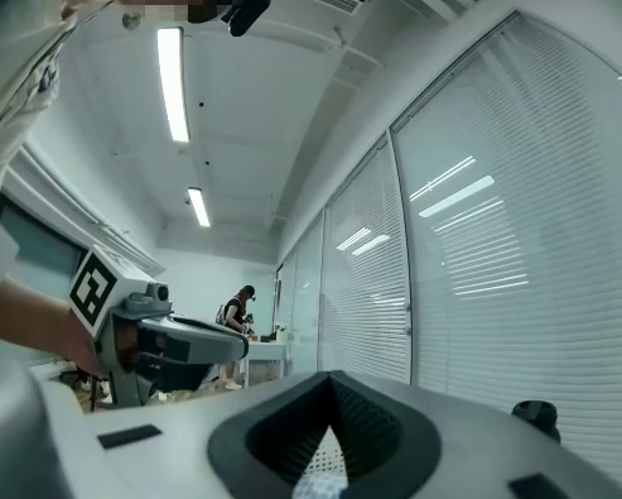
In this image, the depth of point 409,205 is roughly 36.2 inches.
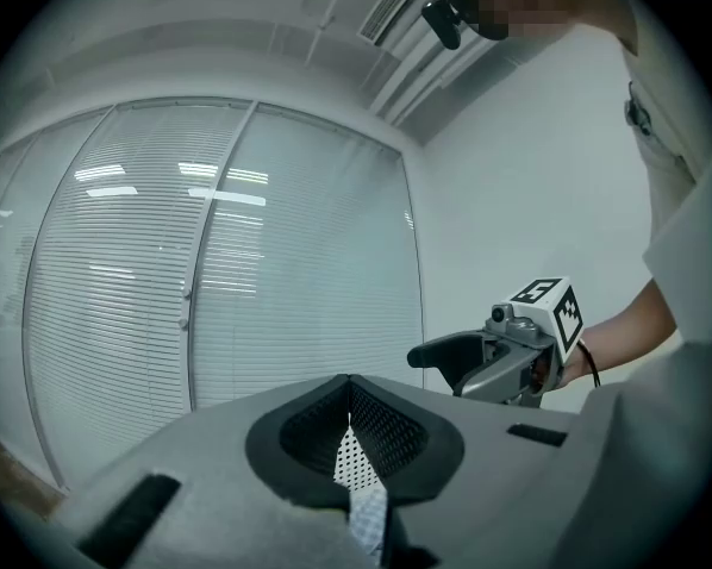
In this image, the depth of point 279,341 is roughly 25.0 inches.
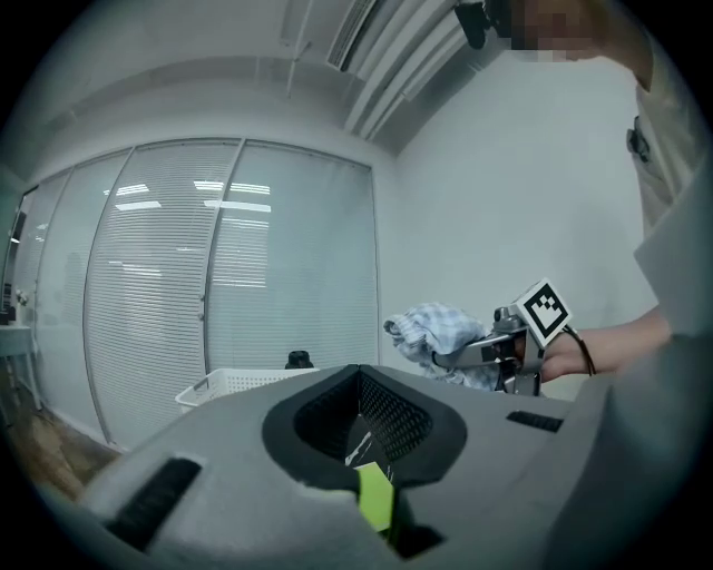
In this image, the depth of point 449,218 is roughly 37.7 inches.
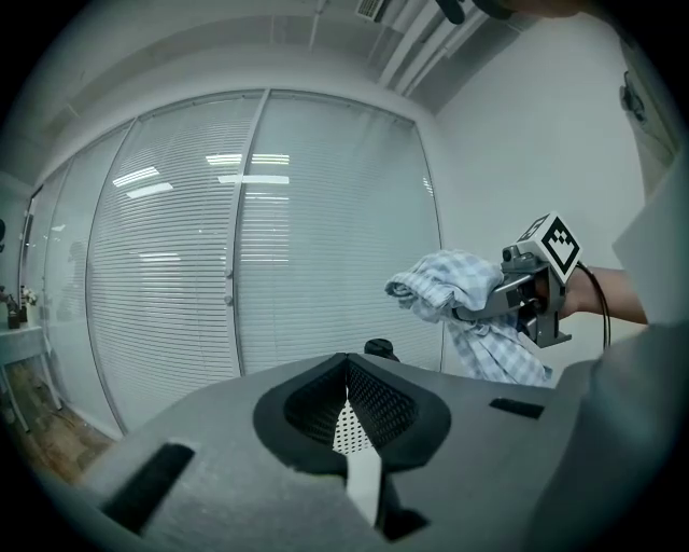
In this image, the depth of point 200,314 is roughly 21.2 inches.
